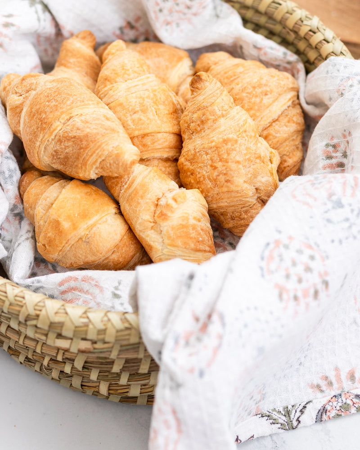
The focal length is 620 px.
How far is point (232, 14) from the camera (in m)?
0.51
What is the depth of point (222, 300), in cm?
32.5
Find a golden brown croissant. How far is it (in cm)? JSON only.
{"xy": [225, 155], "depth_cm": 42.1}
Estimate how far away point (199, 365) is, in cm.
31.6
